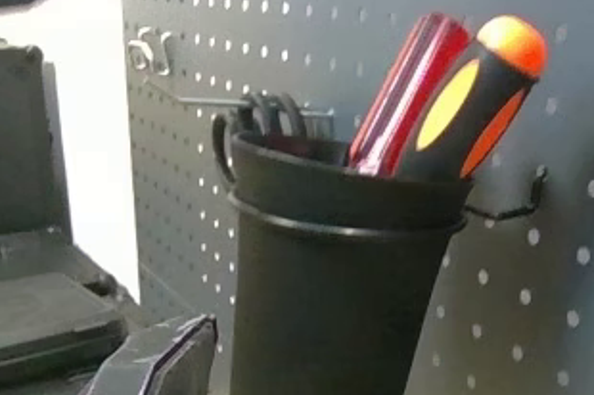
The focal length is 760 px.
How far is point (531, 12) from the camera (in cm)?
27.0
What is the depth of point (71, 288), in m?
1.070
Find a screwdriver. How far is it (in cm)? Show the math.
Pixel: (483, 89)
Opposite edges: (424, 178), (527, 23)
Size in pixels = √((527 − 424)² + (178 − 23)²) = 186 px
Real size ≈ 5.5 cm
Distance from the camera = focal length × real size ÷ size in pixels = 760 × 5.5 ÷ 186 = 22.5 cm
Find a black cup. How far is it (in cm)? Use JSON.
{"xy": [342, 248], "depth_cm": 23.2}
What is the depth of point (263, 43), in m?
0.431
